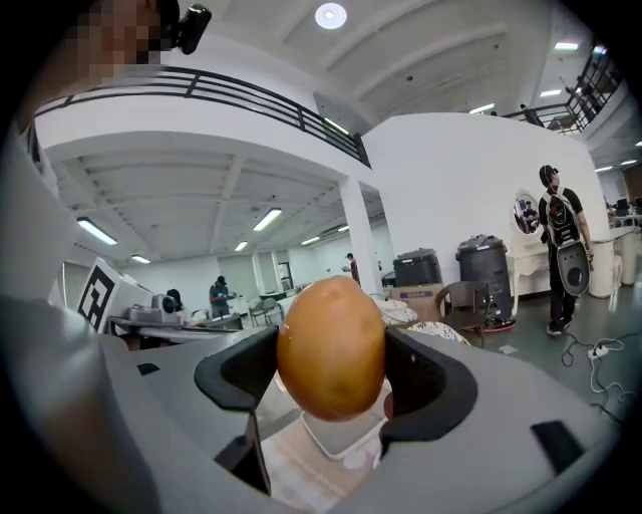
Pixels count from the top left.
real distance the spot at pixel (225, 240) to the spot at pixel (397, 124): 5.19 m
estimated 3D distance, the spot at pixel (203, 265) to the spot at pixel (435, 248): 6.60 m
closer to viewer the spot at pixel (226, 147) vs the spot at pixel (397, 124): the spot at pixel (226, 147)
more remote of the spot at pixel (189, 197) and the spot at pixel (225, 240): the spot at pixel (225, 240)
